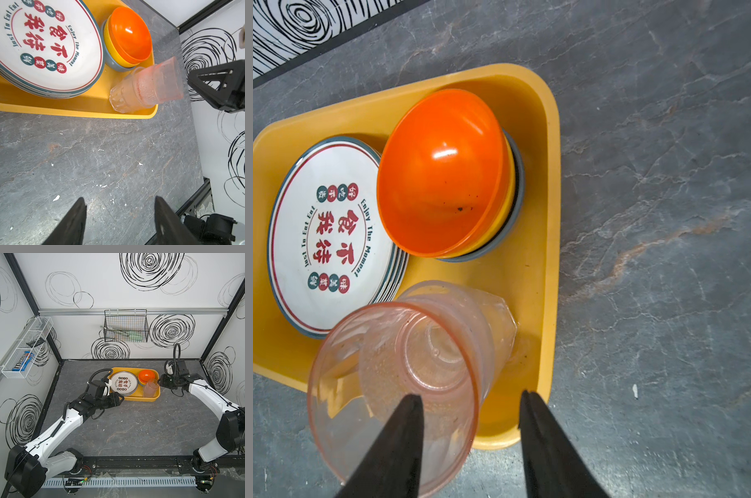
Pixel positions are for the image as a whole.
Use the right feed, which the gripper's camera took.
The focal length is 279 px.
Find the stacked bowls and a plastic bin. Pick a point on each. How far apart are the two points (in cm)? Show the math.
Stacked bowls: at (442, 180), depth ≈ 22.8 cm
Plastic bin: at (550, 216), depth ≈ 17.4 cm
Gap across the image ≈ 7.9 cm
Depth gap = 22.8 - 17.4 = 5.4 cm
Distance = √(gap across the image² + depth gap²) = √(7.9² + 5.4²) = 9.6 cm
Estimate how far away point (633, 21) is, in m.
0.232
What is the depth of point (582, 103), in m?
0.244
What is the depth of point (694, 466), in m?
0.191
